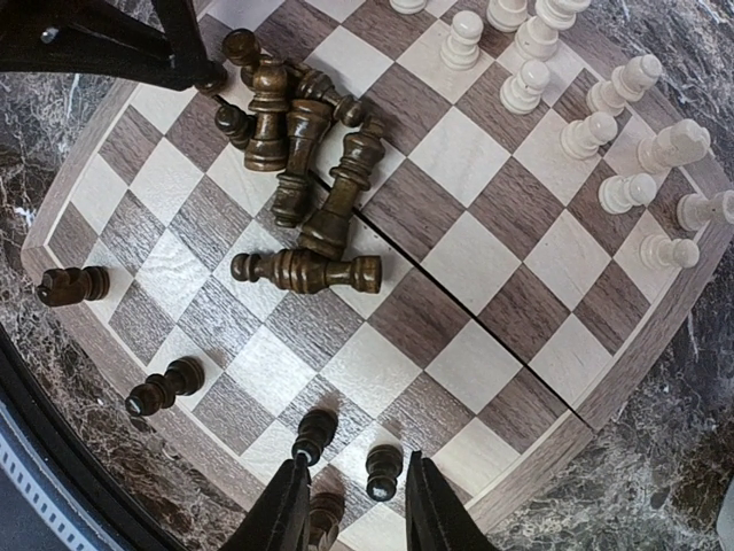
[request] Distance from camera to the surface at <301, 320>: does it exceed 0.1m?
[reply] yes
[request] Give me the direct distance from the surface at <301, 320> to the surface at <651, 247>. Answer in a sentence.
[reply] distance from the surface at <301, 320> to the surface at <651, 247> is roughly 0.152m
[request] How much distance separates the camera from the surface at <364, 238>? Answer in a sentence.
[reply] Judging by eye, the surface at <364, 238> is 0.151m from the camera.
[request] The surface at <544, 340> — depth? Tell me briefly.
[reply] The surface at <544, 340> sits 0.147m from the camera.
